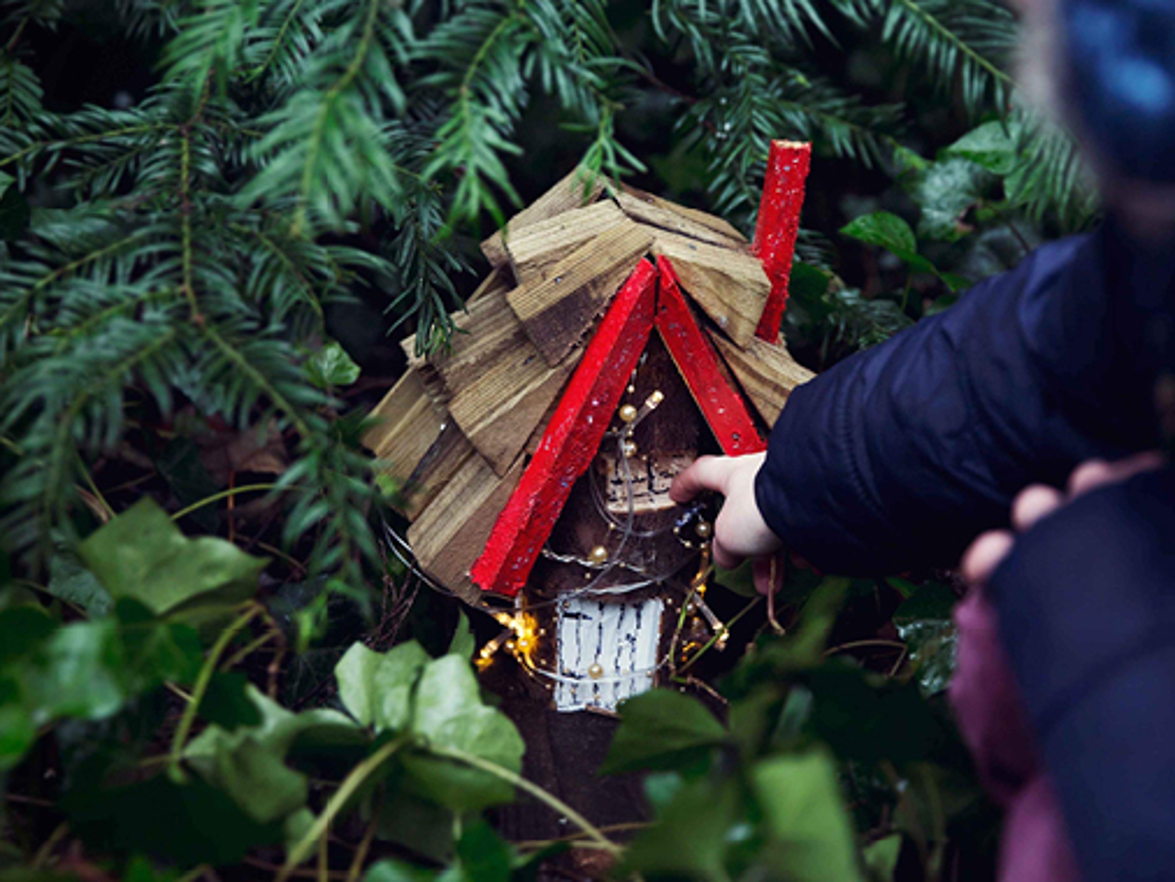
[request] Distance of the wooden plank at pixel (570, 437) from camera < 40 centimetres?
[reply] no
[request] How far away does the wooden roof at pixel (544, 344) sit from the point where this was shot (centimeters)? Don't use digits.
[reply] sixty-five centimetres
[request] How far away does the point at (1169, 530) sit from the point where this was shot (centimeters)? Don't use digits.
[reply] forty-five centimetres
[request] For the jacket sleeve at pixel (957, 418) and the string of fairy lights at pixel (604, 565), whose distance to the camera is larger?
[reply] the string of fairy lights
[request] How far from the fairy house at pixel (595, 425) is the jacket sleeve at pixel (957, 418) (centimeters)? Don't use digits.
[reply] eighteen centimetres
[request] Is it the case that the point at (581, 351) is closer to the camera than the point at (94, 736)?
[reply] no
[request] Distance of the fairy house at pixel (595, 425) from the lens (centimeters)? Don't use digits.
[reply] sixty-six centimetres
